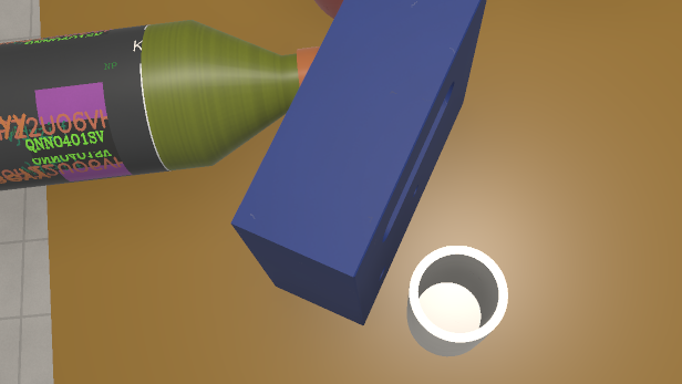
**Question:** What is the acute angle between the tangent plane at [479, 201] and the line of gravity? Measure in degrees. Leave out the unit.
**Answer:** 90

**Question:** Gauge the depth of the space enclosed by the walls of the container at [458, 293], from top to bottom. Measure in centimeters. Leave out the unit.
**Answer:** 5.6

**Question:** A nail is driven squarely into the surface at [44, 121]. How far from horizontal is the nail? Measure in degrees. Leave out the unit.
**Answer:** 57

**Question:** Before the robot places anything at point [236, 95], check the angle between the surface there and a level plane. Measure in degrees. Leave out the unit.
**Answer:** 42

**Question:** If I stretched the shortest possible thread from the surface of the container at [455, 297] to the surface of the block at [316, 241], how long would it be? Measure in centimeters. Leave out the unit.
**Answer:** 1.4

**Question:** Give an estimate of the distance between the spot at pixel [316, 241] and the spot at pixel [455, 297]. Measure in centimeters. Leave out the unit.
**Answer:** 12.3

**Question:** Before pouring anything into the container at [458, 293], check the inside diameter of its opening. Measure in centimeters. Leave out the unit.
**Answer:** 3.1

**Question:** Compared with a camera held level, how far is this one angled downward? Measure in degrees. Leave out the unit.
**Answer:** 72

